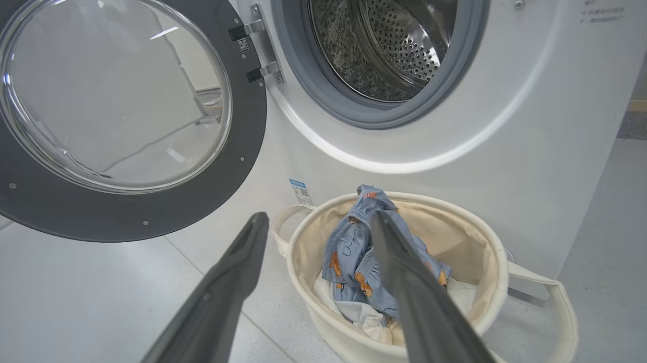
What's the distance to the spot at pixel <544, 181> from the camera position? 12.2 inches.
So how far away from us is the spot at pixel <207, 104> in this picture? 17.6 inches.
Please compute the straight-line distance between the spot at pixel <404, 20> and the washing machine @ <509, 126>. 18.2 inches.
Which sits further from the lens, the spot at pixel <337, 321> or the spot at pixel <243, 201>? The spot at pixel <243, 201>.
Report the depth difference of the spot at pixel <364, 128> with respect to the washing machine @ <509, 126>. 7.2 inches.
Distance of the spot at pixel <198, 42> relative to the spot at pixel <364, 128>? 12.4 inches.
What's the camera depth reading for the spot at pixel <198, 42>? 16.0 inches.
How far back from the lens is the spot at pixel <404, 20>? 24.5 inches.
